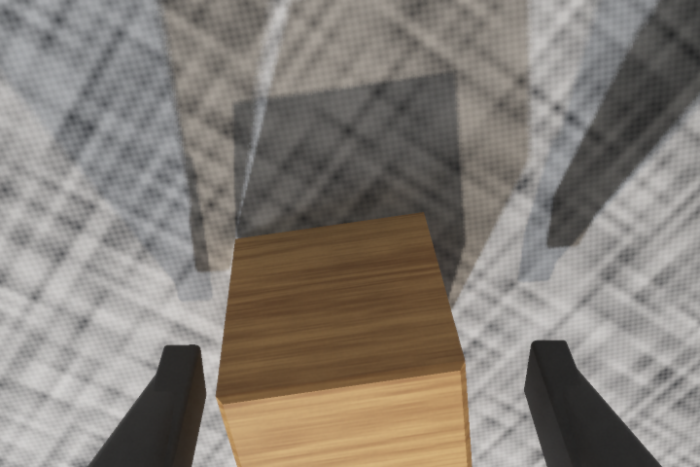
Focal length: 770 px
| gripper-closest of pixel (322,6) and pixel (473,285) | pixel (473,285) |
| alignment offset from the gripper axis to the block | 0 cm to the left; 2 cm up |
